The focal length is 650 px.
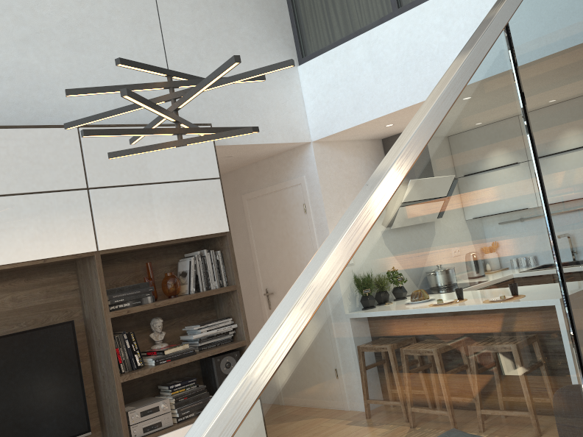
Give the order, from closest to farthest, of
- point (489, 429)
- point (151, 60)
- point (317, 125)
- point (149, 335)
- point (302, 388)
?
point (302, 388)
point (489, 429)
point (149, 335)
point (151, 60)
point (317, 125)

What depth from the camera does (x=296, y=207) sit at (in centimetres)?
607

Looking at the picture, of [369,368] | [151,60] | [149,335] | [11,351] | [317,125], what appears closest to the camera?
[369,368]

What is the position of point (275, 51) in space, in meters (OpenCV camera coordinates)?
(-0.14, -1.48, 5.71)

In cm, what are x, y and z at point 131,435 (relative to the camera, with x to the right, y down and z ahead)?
(-97, 131, 401)

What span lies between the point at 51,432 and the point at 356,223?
3.72 meters

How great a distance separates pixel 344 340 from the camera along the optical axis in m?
0.65

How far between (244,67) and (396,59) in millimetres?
1283

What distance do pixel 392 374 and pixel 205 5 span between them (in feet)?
16.5

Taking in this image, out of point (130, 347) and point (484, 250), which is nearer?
point (484, 250)

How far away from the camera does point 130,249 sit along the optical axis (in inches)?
164

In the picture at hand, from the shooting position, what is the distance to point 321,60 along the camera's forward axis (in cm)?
563

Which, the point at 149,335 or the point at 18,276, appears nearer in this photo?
the point at 18,276

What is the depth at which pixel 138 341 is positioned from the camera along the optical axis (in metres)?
4.44

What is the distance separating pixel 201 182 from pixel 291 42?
6.43ft

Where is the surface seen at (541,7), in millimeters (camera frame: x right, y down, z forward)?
(410, -346, 1055)

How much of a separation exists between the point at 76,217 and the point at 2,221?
1.41 feet

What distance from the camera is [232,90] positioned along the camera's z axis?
5.32m

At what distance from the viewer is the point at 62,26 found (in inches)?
175

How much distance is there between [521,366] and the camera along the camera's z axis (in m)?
0.84

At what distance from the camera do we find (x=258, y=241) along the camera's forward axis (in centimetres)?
655

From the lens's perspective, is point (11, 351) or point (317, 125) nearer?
point (11, 351)

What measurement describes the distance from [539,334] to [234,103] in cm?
464
